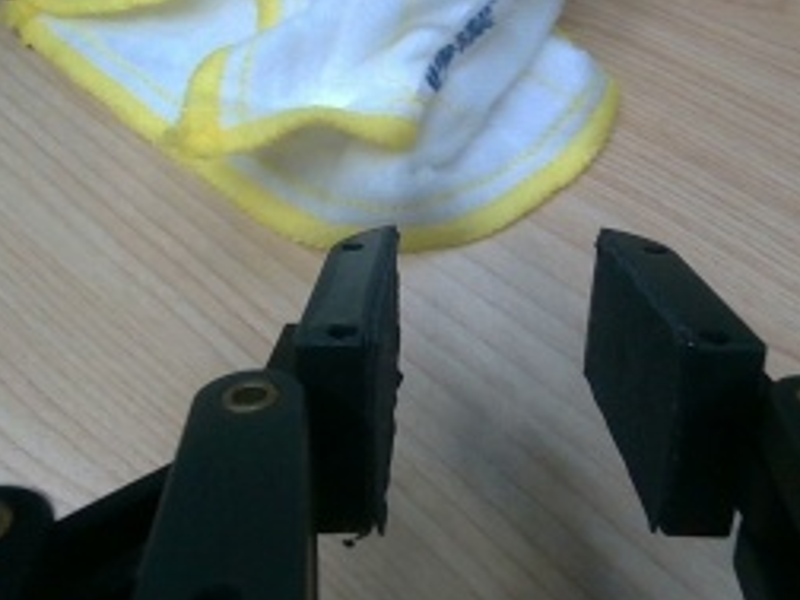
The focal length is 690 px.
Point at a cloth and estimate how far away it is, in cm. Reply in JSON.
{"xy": [363, 39], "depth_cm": 14.7}
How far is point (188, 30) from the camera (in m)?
0.183
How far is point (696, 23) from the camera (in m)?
0.188
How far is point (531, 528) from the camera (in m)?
0.122
